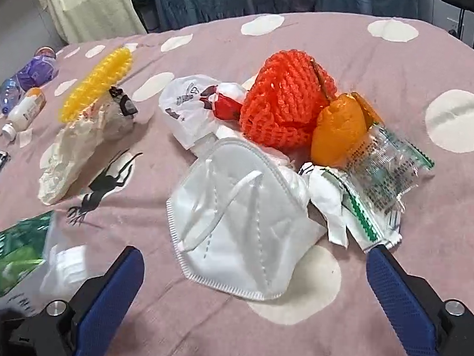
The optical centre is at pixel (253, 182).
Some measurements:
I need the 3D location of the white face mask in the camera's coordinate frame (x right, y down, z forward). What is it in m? -0.008, 0.031, 0.150
